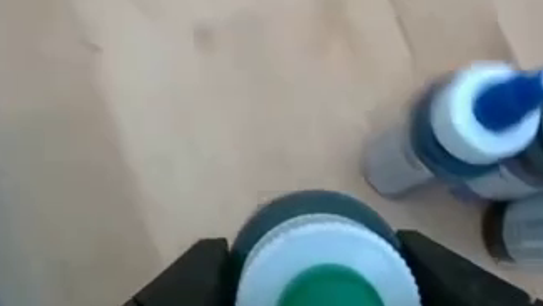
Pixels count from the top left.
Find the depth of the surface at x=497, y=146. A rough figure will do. approx. 15 centimetres
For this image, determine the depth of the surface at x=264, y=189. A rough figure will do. approx. 25 centimetres
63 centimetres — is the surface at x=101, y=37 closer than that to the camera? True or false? true
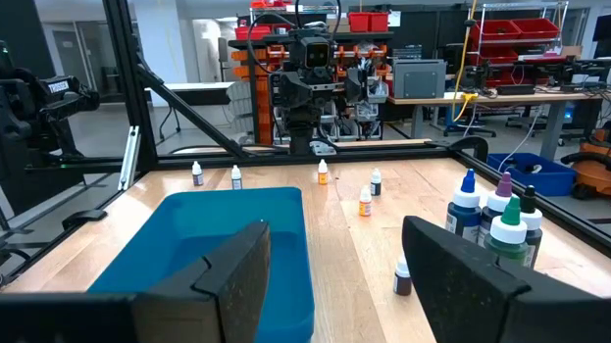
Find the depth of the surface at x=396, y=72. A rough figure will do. approx. 222 centimetres
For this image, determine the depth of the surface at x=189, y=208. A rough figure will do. approx. 46 centimetres
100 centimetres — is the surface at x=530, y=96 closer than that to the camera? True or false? false
